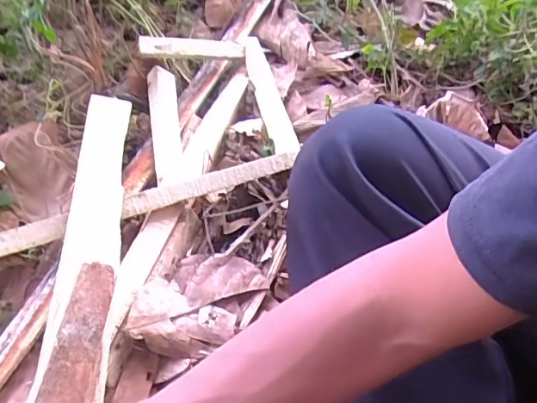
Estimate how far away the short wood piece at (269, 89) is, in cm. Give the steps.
Edges: (245, 39), (289, 152)
Physical size ~ 16.4 cm
Size in pixels = sqrt((289 - 245)**2 + (152 - 39)**2) = 121 px
Focal length ~ 490 px
Distance from the camera = focal length * physical size / size in pixels = 490 * 16.4 / 121 = 66.4 cm
